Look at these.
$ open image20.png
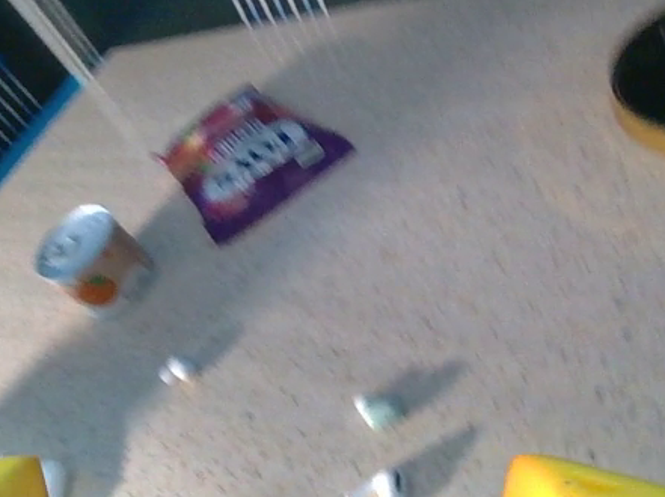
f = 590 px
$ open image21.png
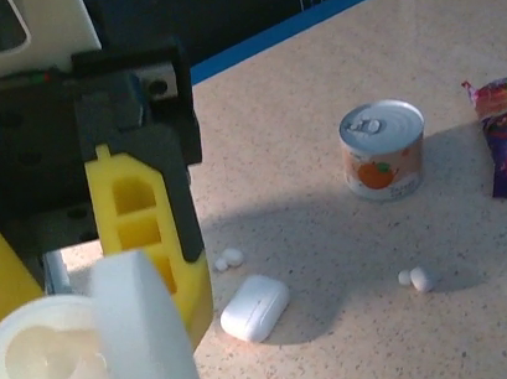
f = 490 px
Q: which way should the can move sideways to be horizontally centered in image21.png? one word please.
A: left
